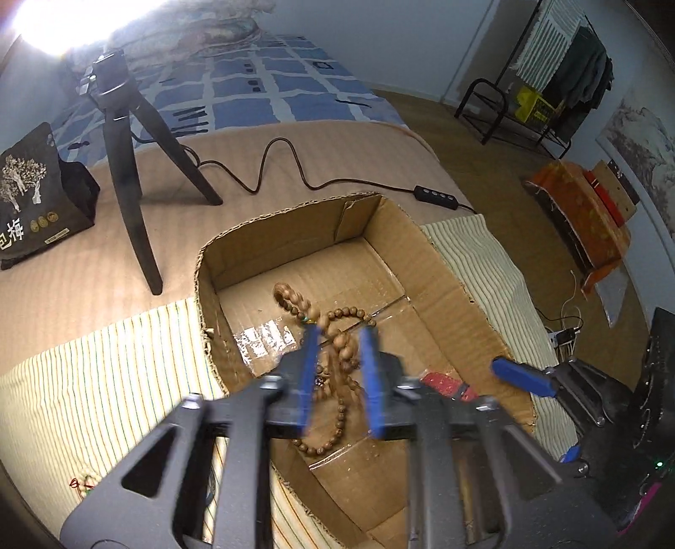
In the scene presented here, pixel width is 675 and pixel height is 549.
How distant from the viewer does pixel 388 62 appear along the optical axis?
124.5 cm

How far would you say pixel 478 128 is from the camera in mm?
1383

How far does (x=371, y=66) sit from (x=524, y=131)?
1.741 meters

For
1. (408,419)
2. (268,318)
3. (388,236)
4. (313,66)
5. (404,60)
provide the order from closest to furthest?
(408,419) → (268,318) → (388,236) → (313,66) → (404,60)

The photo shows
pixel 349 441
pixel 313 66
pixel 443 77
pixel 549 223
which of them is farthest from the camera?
pixel 443 77

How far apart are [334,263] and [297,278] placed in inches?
1.52

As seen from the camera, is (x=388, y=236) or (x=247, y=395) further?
(x=388, y=236)

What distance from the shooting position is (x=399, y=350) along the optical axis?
21.2 centimetres

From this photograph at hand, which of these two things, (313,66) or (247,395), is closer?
(247,395)

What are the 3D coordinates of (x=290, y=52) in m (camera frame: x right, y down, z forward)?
(-0.170, -0.772, 0.689)

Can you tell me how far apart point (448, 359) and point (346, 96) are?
1.829ft

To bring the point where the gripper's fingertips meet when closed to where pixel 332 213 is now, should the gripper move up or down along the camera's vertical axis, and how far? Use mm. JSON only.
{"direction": "up", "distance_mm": 79}

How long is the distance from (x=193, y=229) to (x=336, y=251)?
0.492 feet

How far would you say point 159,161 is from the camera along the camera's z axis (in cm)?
27.5

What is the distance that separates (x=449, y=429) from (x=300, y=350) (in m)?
0.061

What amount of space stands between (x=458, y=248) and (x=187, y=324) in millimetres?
302

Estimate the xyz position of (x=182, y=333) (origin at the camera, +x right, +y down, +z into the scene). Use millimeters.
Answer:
(-128, 55, 182)

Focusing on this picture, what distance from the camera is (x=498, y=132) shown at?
5.109ft

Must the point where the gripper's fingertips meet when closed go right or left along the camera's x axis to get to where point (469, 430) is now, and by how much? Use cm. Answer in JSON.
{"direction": "right", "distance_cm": 3.9}

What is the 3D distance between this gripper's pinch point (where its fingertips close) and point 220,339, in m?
0.080

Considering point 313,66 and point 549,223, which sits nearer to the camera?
point 313,66

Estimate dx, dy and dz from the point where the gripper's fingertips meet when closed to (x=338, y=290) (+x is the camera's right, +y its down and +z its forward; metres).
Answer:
(0.001, -0.014, 0.098)

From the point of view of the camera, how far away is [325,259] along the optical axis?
0.793ft

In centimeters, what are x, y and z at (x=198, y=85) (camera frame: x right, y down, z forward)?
(-33.1, -43.1, 44.1)

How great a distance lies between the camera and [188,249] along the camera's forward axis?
0.743 feet

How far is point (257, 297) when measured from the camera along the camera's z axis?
207 millimetres

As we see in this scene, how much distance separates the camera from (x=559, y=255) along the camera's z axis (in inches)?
37.99
